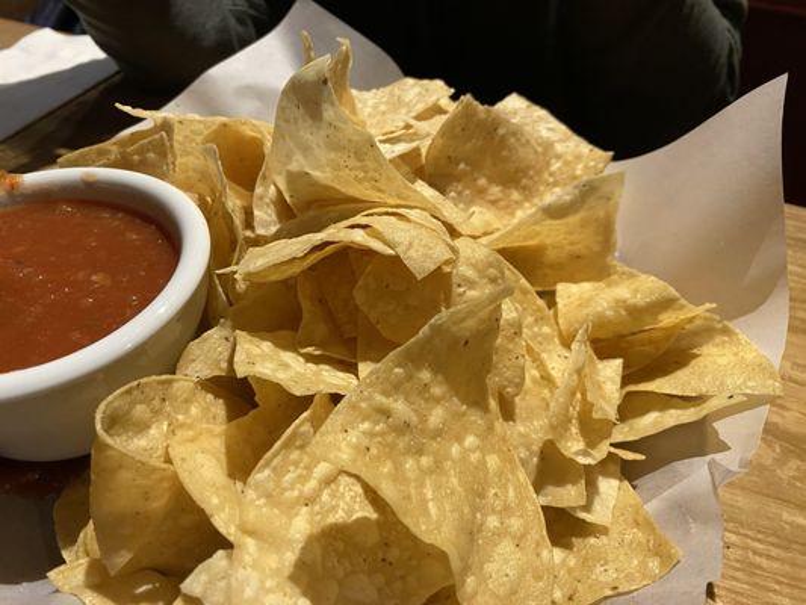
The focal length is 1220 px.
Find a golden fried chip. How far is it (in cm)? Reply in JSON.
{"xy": [150, 477], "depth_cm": 34.1}
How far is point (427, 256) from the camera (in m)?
0.362
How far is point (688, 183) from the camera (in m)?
0.457
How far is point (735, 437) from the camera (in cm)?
38.9
